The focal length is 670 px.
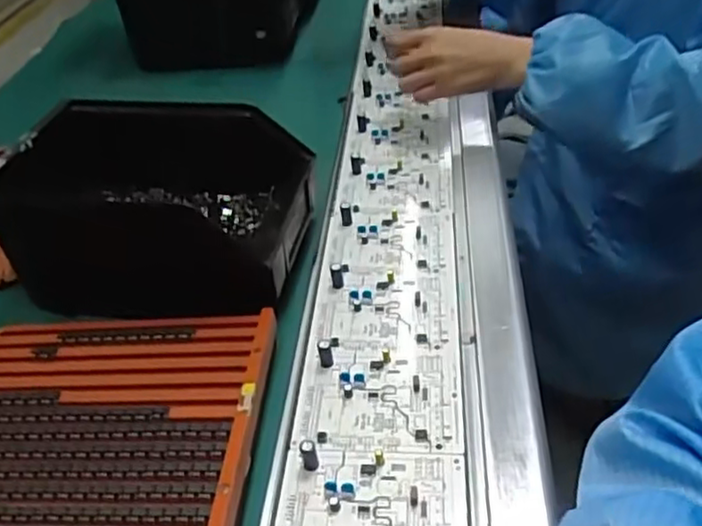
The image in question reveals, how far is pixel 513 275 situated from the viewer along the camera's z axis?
1.731 feet

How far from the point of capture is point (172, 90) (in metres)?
0.906

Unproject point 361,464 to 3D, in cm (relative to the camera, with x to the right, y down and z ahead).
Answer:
(0.7, 12.7, 42.1)

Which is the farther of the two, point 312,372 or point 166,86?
point 166,86

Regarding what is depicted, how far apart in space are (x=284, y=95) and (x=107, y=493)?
65.7 centimetres

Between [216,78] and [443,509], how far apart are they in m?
0.681

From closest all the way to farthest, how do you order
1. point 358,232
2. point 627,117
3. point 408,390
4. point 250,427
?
1. point 250,427
2. point 408,390
3. point 358,232
4. point 627,117

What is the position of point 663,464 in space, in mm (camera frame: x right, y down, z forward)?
(149, 96, 322)

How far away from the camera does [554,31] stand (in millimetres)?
640

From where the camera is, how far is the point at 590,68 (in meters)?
0.611

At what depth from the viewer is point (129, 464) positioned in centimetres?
38.7

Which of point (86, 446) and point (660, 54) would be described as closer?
point (86, 446)

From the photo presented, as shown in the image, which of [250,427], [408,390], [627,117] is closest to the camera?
[250,427]

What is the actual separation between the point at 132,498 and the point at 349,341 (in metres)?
0.194

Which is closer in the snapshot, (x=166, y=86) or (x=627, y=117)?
(x=627, y=117)

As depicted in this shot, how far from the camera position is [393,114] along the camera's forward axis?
2.515 feet

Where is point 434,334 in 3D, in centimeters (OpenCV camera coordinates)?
(6.3, 5.4, 50.2)

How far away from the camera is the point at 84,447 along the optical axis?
0.401 metres

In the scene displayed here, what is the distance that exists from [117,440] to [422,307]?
24.4 cm

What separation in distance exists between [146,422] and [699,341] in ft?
1.062

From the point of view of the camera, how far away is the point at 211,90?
0.904 meters

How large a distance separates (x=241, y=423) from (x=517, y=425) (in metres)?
0.172

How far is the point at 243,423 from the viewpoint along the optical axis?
392mm
